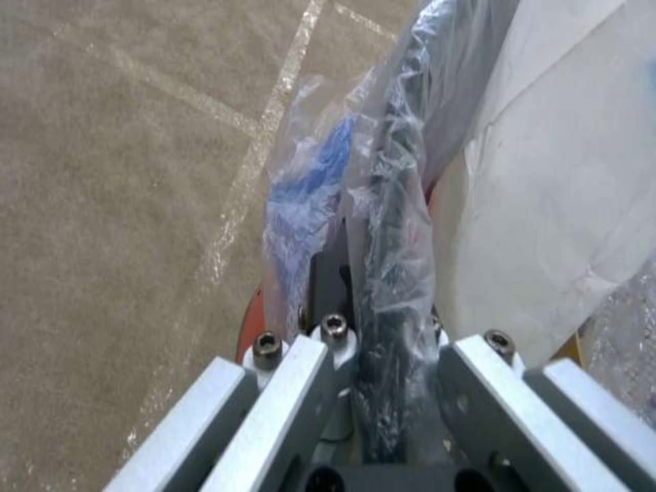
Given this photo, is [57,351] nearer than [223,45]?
Yes

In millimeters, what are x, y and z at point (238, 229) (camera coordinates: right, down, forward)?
(-160, -18, 593)

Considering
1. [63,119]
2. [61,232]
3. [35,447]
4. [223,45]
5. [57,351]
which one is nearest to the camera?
[35,447]

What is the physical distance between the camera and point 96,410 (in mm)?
408

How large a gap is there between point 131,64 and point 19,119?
0.22 m

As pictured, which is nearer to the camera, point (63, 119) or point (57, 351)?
point (57, 351)

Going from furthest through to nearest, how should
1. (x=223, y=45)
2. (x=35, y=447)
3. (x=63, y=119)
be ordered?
(x=223, y=45) > (x=63, y=119) > (x=35, y=447)

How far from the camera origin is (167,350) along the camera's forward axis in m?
0.47

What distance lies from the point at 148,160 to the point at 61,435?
356 mm

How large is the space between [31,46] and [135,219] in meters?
0.37

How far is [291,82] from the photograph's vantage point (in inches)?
32.95

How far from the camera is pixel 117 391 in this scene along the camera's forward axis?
0.42 m

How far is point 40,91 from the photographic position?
0.59 meters

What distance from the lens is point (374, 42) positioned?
107.3 centimetres

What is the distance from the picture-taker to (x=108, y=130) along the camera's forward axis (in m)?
0.60

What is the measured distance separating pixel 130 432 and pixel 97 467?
4.0 centimetres

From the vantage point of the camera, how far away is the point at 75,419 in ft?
1.30

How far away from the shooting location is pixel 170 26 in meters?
0.79

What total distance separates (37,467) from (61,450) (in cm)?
2.2

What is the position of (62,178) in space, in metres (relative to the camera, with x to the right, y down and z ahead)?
(-0.429, -0.078, 0.530)

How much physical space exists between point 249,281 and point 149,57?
469 millimetres

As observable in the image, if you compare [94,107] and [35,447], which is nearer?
[35,447]

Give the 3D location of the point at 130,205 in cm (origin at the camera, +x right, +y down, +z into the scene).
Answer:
(-32.8, -4.7, 54.8)
